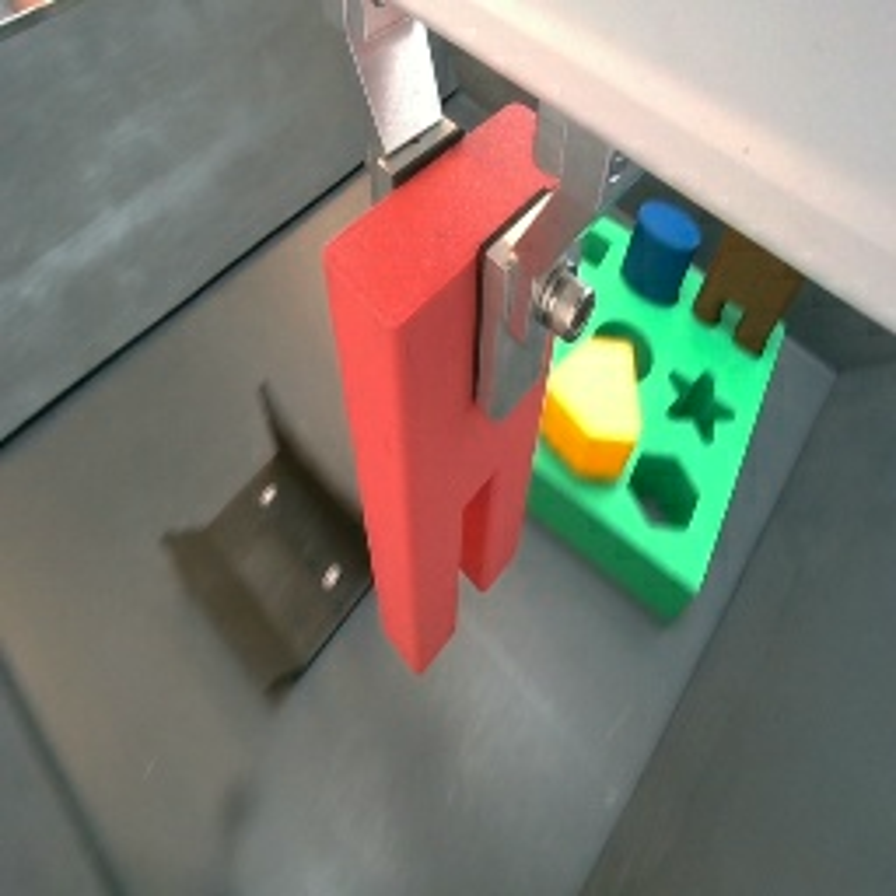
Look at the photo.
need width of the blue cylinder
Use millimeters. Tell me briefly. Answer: Probably around 51mm.
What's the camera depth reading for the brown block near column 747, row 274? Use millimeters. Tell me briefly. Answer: I'd say 433mm.
